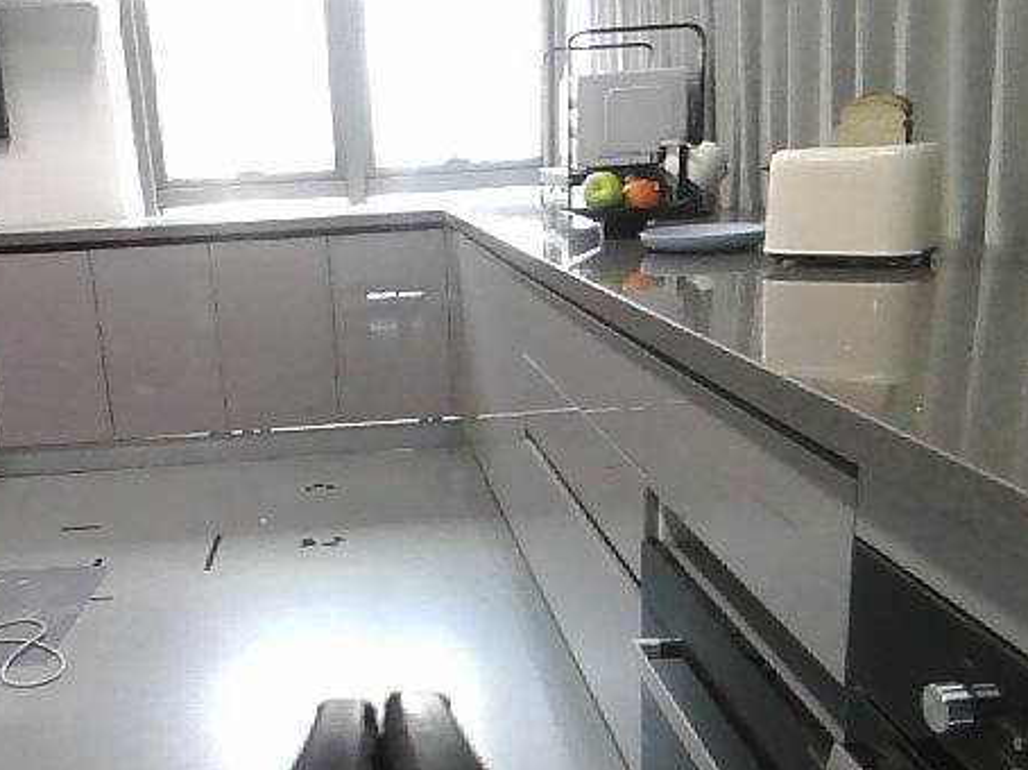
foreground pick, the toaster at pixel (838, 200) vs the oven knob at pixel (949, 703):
The oven knob.
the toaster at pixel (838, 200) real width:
0.5 feet.
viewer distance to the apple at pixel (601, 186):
7.3 feet.
